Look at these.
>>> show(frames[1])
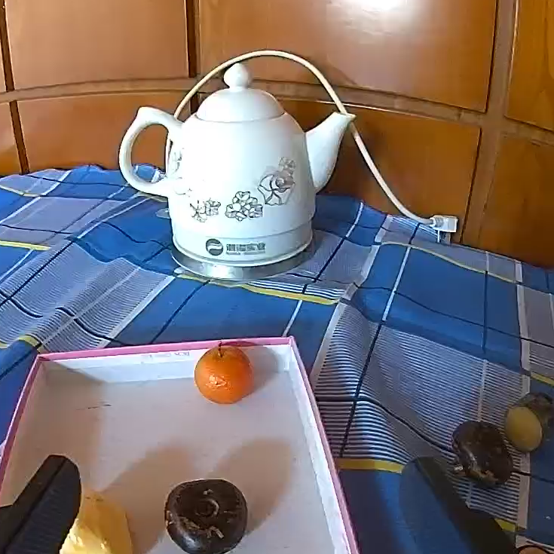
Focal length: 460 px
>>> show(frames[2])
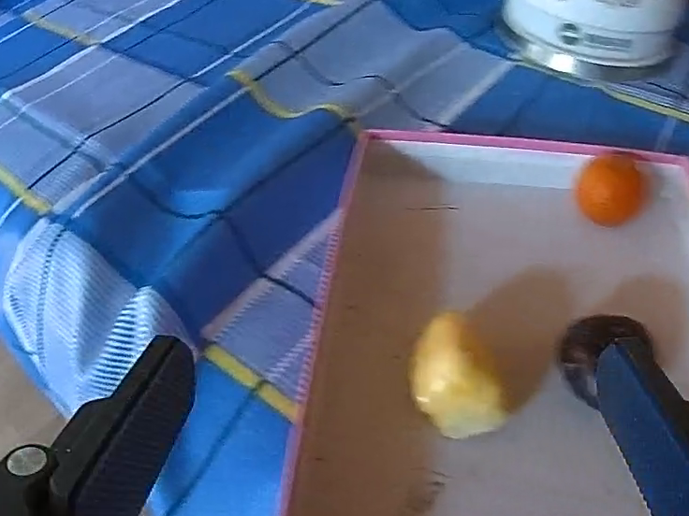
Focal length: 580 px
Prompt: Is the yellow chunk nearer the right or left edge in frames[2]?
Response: right

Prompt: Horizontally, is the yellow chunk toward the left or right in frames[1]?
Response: left

